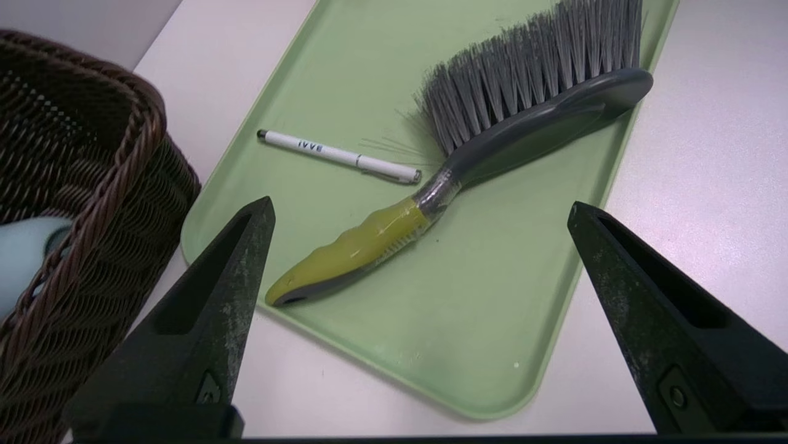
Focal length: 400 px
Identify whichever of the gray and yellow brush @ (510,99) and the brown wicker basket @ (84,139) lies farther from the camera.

The brown wicker basket is farther.

